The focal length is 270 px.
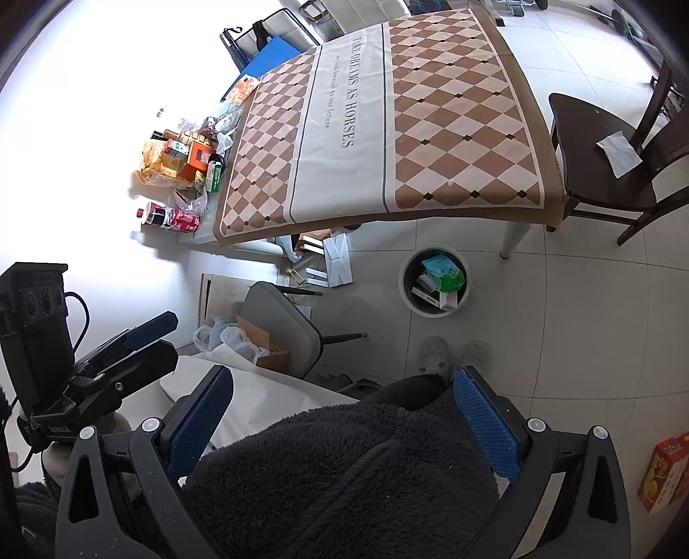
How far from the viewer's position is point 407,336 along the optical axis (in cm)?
125.1

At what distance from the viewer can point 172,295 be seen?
0.97 m

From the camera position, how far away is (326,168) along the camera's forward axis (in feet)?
1.88

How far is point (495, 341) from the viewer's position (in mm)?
1002

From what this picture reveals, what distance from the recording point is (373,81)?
51.9cm

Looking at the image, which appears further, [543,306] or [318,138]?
[543,306]

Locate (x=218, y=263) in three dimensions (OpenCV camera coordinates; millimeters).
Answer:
(-595, -142, 1173)

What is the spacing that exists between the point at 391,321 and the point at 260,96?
1.17 metres

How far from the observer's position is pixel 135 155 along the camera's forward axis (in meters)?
0.68

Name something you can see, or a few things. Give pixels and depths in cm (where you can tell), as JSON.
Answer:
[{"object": "white paper", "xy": [618, 148]}, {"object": "red cola bottle", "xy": [170, 217], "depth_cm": 81.3}, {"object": "orange box", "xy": [200, 157], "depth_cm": 80.8}]

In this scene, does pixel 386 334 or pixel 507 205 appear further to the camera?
pixel 386 334

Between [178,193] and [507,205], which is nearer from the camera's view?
[507,205]

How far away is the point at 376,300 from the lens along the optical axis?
134.8 centimetres

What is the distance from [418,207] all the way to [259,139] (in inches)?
22.14

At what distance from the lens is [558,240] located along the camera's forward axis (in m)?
0.86

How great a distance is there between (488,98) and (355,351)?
4.143 ft

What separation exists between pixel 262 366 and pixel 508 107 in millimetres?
1058

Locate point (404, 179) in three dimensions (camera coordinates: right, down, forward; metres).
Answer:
(0.123, -0.225, 0.485)
